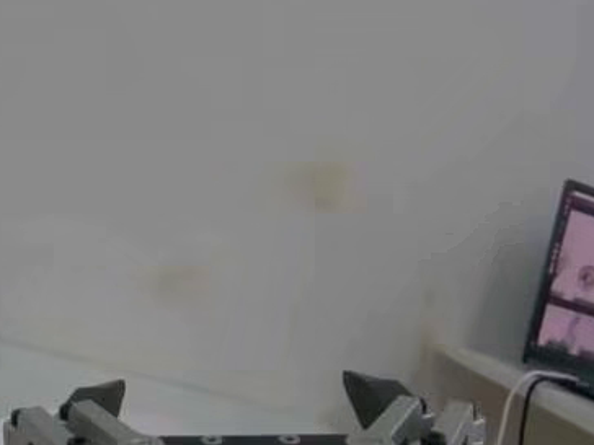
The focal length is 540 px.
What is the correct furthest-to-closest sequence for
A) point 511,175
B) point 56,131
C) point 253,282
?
point 511,175 → point 253,282 → point 56,131

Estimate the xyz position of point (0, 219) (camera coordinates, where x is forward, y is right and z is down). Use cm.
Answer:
(65.1, -38.4, -0.6)

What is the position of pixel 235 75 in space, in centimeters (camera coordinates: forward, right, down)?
(72.7, -8.4, -19.4)

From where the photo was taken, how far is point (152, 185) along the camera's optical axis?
27.64 inches

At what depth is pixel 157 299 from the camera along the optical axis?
70.8 centimetres

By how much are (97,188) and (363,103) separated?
0.382m

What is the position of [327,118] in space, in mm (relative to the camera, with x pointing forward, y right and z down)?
(765, 38, -142)

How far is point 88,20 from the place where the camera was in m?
0.673

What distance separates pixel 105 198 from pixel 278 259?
0.250m

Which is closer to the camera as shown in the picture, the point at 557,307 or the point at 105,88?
the point at 105,88

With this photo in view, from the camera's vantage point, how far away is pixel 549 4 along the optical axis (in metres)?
0.852

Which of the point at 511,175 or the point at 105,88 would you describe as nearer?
the point at 105,88

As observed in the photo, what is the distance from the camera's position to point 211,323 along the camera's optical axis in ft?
2.397

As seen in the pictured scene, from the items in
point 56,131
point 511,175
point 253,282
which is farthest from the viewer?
point 511,175

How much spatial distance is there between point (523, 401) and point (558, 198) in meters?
0.301

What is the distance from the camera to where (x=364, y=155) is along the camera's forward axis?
0.784 m

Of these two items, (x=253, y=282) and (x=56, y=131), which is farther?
(x=253, y=282)

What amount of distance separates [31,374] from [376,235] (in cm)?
49.6

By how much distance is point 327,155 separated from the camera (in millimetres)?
768

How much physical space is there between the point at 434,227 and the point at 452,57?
0.784 feet

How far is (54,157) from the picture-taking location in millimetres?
667

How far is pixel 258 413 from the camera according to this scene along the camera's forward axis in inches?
27.86

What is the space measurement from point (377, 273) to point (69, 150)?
0.459m
